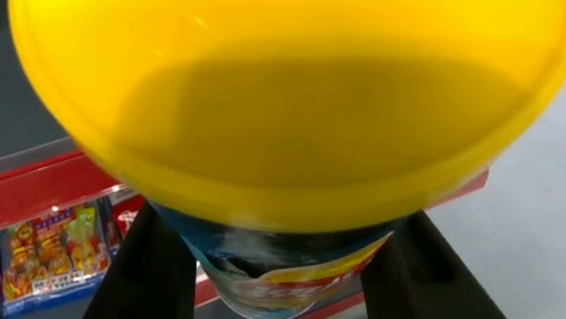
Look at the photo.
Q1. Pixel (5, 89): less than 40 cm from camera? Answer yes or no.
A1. yes

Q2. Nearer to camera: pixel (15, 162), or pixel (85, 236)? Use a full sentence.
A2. Of pixel (15, 162) and pixel (85, 236), the shallower in depth is pixel (15, 162).

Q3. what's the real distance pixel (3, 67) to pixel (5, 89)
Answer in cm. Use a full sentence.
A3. The straight-line distance between pixel (3, 67) and pixel (5, 89) is 2.5 cm.

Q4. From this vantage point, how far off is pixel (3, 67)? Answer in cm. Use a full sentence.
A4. In this image, the depth of pixel (3, 67) is roughly 31.1 cm.

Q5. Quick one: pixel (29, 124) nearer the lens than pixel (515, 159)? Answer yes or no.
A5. yes

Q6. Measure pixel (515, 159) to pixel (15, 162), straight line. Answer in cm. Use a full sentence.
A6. Between pixel (515, 159) and pixel (15, 162), the distance is 158.1 cm.

